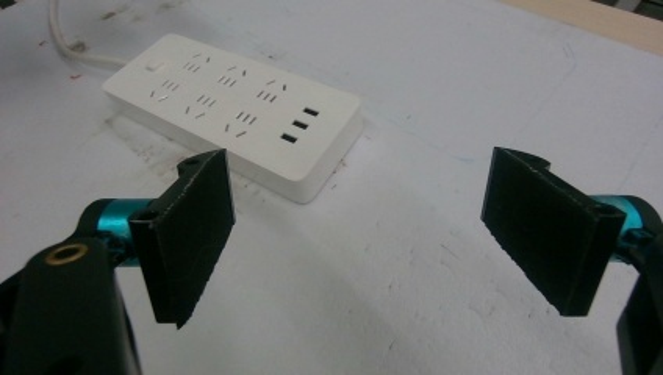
When point [446, 263] and point [601, 32] are compared by distance to the camera, the closer is point [446, 263].
Judging by eye, point [609, 325] is 18.2 centimetres from the camera.
Relative to the camera, point [233, 122] sits at a depth of 25.1 centimetres.
The direct distance between point [149, 269] and point [609, 325] works out to 22.5 centimetres.
Of the two, point [552, 127] and point [149, 269], the farther is point [552, 127].
